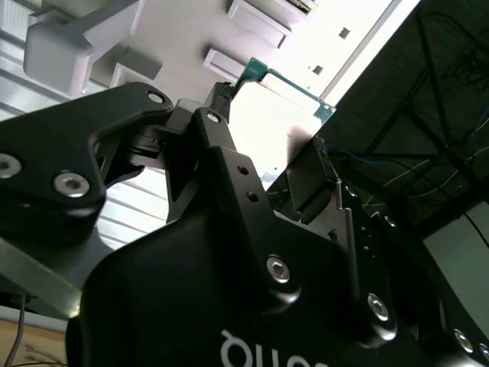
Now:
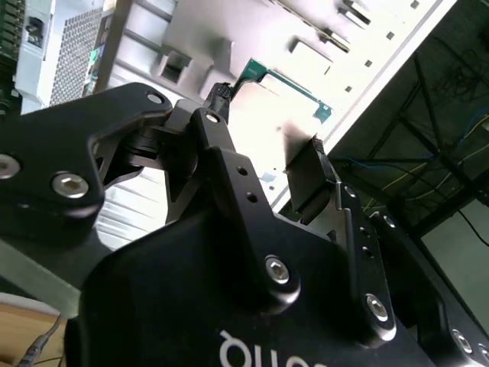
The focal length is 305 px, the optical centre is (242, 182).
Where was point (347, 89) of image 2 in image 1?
[316, 69]
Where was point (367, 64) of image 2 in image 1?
[342, 34]
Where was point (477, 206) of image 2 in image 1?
[485, 209]
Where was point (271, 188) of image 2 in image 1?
hidden
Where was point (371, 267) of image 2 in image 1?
on the gripper
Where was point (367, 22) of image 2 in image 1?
out of view
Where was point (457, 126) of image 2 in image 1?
[468, 118]
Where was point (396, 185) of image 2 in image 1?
[397, 181]
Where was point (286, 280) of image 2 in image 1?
on the gripper
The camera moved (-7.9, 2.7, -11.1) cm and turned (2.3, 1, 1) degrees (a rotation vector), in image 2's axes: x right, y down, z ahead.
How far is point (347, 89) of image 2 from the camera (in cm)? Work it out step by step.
Match in image 1: (316, 69)
Lens distortion: small
Without the rotation = (316, 69) rotated by (-2.3, -1, -1) degrees = (308, 82)
Parallax in x = 308 - 347 = -39 px
Pixels from centre = 308 - 242 = 66 px
Depth = (focal length * move right - pixels from centre * move ahead) / parallax = (305 * (-7.9) - 66 * (-11.1)) / (-39) = (-2409.5 - (-732.6)) / (-39) = -1676.9 / (-39) = 43.0 cm
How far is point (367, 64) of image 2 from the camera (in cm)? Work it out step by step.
Match in image 1: (342, 34)
Lens distortion: small
Without the rotation = (342, 34) rotated by (-2.3, -1, -1) degrees = (332, 48)
Parallax in x = 332 - 367 = -35 px
Pixels from centre = 332 - 242 = 90 px
Depth = (focal length * move right - pixels from centre * move ahead) / parallax = (305 * (-7.9) - 90 * (-11.1)) / (-35) = (-2409.5 - (-999)) / (-35) = -1410.5 / (-35) = 40.3 cm
